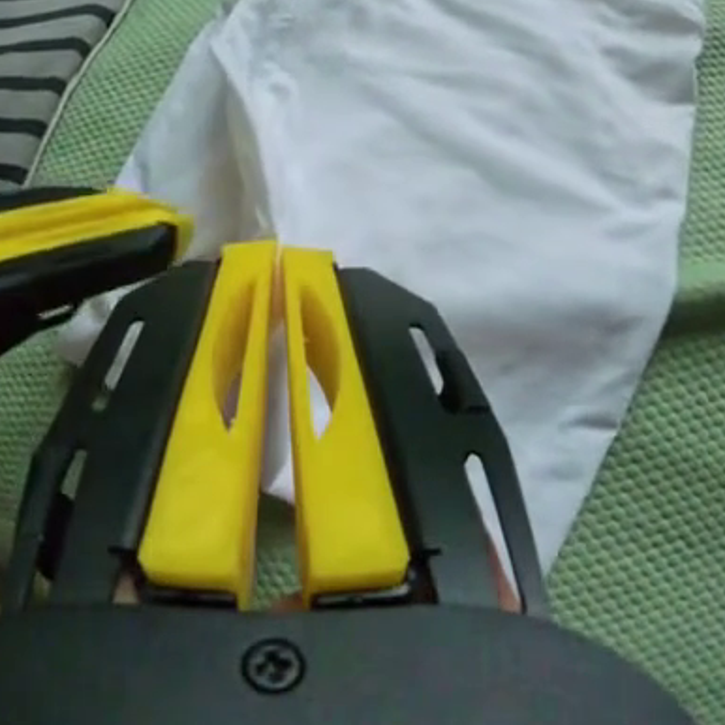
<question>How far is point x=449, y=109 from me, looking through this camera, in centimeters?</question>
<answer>28.5</answer>
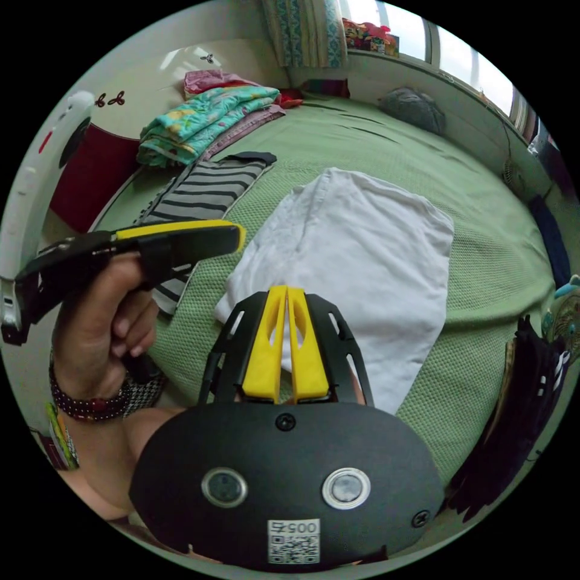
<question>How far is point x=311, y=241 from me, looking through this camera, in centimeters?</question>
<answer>25.6</answer>
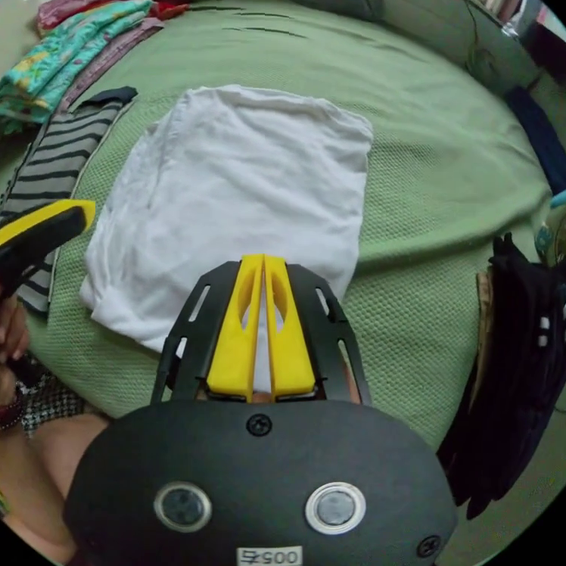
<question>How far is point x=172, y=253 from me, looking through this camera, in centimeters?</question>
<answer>21.5</answer>
